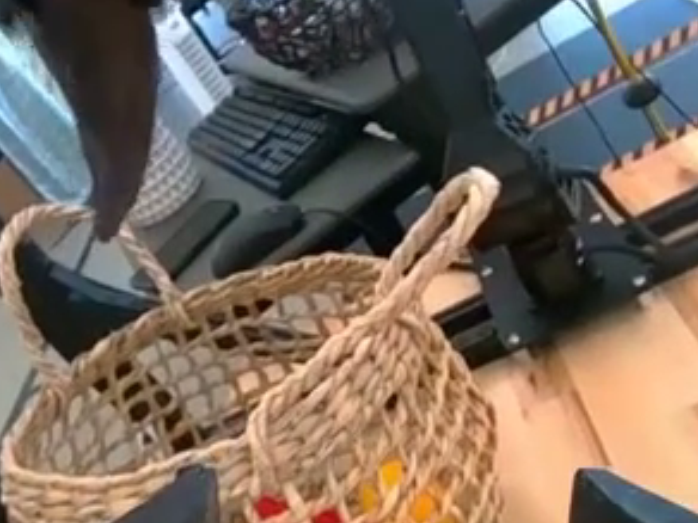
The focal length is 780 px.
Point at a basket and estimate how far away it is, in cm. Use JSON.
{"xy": [335, 423], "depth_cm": 39.7}
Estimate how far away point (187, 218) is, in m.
1.09
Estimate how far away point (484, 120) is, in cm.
54.7
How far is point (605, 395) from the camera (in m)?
0.58
